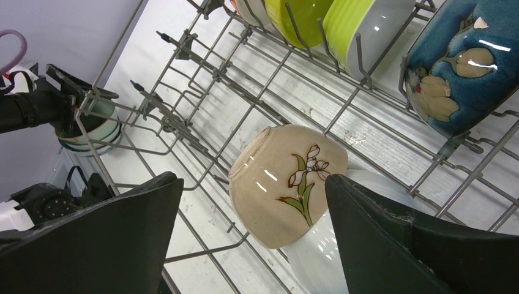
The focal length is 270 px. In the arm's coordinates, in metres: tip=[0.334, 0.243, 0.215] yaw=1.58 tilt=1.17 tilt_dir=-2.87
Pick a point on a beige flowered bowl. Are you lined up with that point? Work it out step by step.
Beige flowered bowl: at (284, 184)
Spot straight below the gripper: (291, 185)
Gap right in the image ~ -0.005 m
Gap up in the image ~ 0.001 m
Image right, in the arm's axes = (cos(yaw), sin(yaw)) = (cos(1.58), sin(1.58)) = (-0.009, 1.000)
Image up, in the arm's axes = (-sin(yaw), cos(yaw)) = (-1.000, -0.009)
Move = gap right * image right + gap up * image up = -0.005 * (-0.009, 1.000) + 0.001 * (-1.000, -0.009) = (-0.001, -0.005) m
New position = tip + move = (0.334, 0.243) + (-0.001, -0.005) = (0.333, 0.238) m
Length of the move = sqrt((-0.001)**2 + (-0.005)**2) = 0.005 m
Lined up (within 0.02 m)? 0.005 < 0.02, so yes
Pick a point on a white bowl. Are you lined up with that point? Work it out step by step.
White bowl: at (319, 258)
Spot straight below the gripper: (291, 185)
Gap right in the image ~ 0.013 m
Gap up in the image ~ -0.051 m
Image right, in the arm's axes = (cos(yaw), sin(yaw)) = (cos(1.58), sin(1.58)) = (-0.009, 1.000)
Image up, in the arm's axes = (-sin(yaw), cos(yaw)) = (-1.000, -0.009)
Move = gap right * image right + gap up * image up = 0.013 * (-0.009, 1.000) + (-0.051) * (-1.000, -0.009) = (0.051, 0.013) m
New position = tip + move = (0.334, 0.243) + (0.051, 0.013) = (0.385, 0.256) m
Length of the move = sqrt(0.051**2 + 0.013**2) = 0.053 m
Lined up (within 0.02 m)? 0.053 >= 0.02, so no
